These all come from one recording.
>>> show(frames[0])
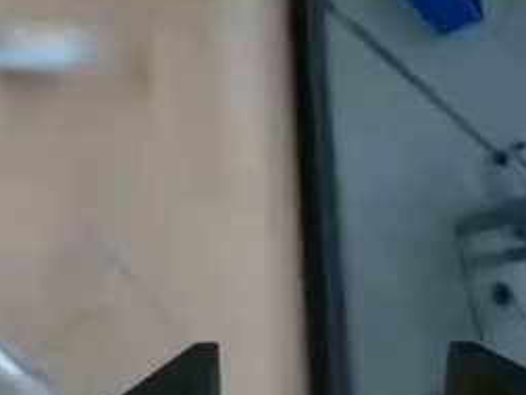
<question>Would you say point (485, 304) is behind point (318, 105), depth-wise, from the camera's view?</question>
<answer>Yes</answer>
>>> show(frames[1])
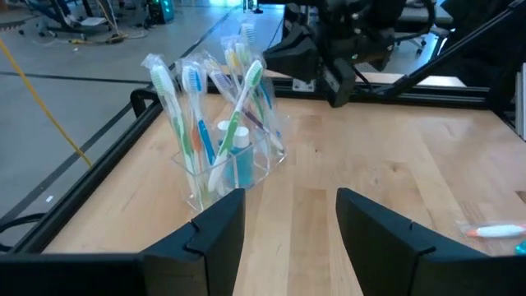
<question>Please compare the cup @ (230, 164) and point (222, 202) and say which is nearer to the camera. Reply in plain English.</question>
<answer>Looks like point (222, 202).</answer>
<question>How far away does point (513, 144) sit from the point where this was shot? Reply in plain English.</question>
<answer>I'd estimate 0.48 m.</answer>
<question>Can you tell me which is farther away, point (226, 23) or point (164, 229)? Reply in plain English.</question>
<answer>Point (226, 23).</answer>
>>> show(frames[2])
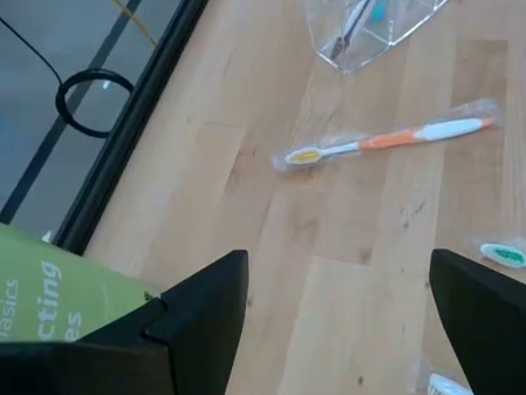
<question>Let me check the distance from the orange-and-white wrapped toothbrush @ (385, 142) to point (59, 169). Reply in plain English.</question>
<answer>My estimate is 1.54 m.</answer>
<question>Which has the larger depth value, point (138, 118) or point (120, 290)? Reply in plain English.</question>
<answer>It would be point (138, 118).</answer>
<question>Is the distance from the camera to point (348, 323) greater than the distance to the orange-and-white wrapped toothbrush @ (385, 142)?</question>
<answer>No</answer>
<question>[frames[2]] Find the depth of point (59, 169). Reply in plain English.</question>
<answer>Estimated at 1.58 m.</answer>
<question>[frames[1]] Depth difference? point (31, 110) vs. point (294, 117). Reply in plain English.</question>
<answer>Around 1.72 m, I think.</answer>
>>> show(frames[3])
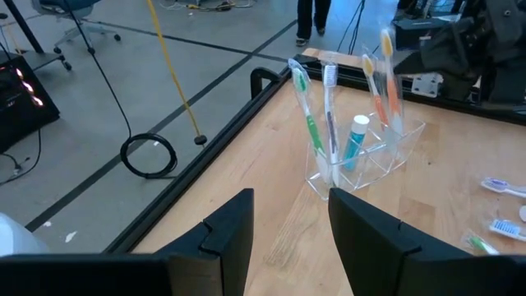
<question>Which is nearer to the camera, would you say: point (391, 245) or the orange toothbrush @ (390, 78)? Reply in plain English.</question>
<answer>Point (391, 245) is the nearer one.</answer>
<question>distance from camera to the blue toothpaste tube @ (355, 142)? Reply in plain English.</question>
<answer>The blue toothpaste tube @ (355, 142) sits about 0.38 m away.</answer>
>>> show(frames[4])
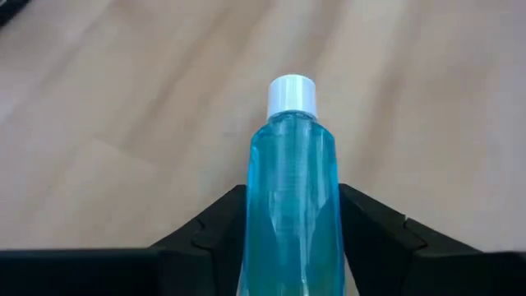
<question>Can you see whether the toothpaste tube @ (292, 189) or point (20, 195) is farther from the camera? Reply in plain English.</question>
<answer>Point (20, 195), I'd say.</answer>
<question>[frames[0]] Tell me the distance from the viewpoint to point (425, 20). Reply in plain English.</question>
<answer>Depth: 3.05 m.</answer>
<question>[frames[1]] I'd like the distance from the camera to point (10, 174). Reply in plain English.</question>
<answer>Maybe 1.66 m.</answer>
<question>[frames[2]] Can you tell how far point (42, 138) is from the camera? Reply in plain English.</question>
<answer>It's 1.69 m away.</answer>
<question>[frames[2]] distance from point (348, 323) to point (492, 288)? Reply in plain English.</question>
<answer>It's about 0.21 m.</answer>
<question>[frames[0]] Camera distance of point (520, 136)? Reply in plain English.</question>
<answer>About 3.67 m from the camera.</answer>
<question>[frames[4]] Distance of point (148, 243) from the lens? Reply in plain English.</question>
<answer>About 0.12 m from the camera.</answer>
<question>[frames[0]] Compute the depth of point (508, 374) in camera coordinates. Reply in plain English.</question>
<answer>0.09 m from the camera.</answer>
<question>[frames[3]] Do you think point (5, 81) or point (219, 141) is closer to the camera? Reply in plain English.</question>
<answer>It's point (219, 141).</answer>
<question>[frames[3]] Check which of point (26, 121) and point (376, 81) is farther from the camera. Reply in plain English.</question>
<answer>The farther one is point (26, 121).</answer>
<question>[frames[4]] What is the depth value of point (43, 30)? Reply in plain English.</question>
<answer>Around 0.16 m.</answer>
